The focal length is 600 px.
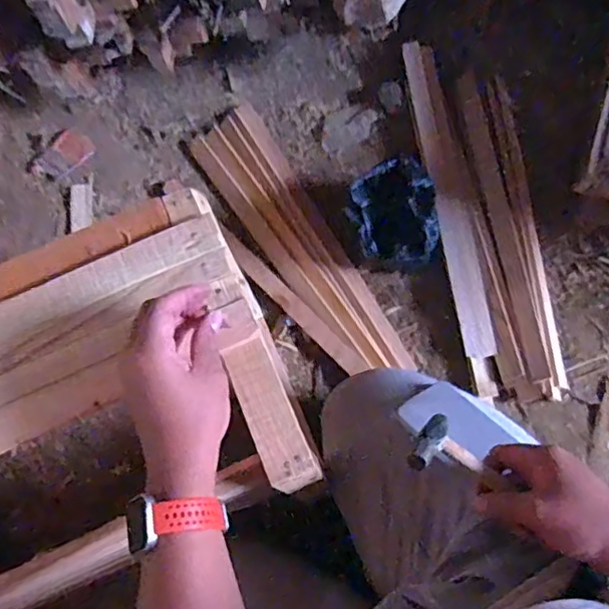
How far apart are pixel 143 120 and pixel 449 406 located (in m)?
0.71

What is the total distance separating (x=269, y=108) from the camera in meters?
1.02

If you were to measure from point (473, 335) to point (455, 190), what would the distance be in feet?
0.72

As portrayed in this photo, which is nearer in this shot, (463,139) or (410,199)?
(410,199)

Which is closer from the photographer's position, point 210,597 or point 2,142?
point 210,597

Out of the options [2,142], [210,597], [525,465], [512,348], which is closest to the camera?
[210,597]

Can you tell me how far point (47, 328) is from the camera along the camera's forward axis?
0.55 meters

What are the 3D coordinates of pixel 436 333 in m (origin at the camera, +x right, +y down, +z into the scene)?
(0.191, 0.045, 0.842)

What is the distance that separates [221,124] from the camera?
1007 millimetres

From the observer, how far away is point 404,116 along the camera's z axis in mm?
961

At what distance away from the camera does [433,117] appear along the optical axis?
0.95m

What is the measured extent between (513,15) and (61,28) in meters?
0.64

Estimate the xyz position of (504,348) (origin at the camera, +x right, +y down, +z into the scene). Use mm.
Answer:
(276, 64, 803)

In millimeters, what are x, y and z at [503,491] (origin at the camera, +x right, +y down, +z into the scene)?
(168, 158, 477)

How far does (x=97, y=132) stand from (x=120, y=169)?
0.242 ft

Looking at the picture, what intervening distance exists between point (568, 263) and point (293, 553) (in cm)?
57.8

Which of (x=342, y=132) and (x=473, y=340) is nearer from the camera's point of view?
(x=473, y=340)

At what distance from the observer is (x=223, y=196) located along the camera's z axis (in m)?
0.95

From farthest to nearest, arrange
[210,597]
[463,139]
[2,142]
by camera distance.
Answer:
[2,142], [463,139], [210,597]

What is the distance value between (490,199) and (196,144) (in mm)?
465

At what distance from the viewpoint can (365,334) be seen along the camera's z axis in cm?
85.2

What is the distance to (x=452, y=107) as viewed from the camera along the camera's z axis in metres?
0.96

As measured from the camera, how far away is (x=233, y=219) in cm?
93.9
